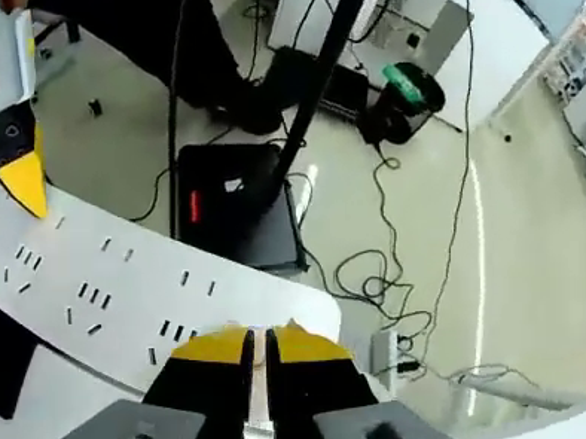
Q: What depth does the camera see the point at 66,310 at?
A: about 11.0 cm
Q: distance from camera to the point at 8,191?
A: about 9.2 cm
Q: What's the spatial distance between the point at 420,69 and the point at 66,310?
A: about 139.1 cm
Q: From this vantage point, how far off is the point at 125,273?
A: about 12.8 cm
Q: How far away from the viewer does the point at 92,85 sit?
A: about 106.5 cm
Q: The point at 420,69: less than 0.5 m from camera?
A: no
